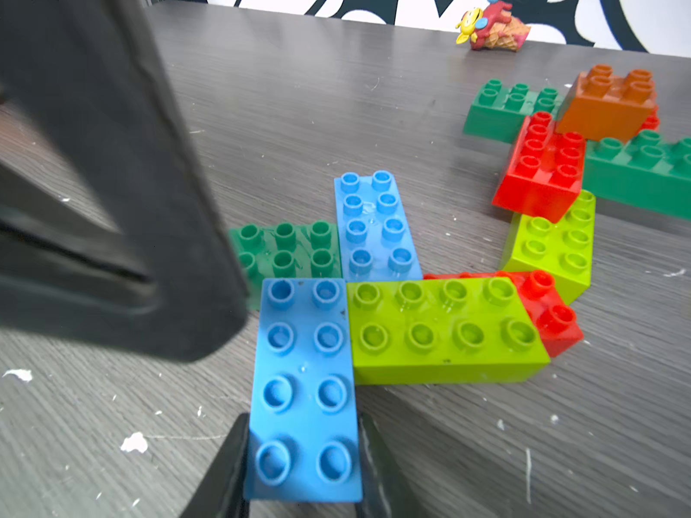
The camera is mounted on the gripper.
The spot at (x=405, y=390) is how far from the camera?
It's roughly 12.9 centimeters from the lens.
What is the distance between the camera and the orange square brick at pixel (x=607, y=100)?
17.5 centimeters or so.
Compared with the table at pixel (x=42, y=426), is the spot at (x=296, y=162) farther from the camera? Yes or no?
Yes
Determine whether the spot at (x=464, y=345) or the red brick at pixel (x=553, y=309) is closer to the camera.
The spot at (x=464, y=345) is in front.
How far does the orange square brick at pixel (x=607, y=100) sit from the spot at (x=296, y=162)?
Looks like 18.5 centimeters.
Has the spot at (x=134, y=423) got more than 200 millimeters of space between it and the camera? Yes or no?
No
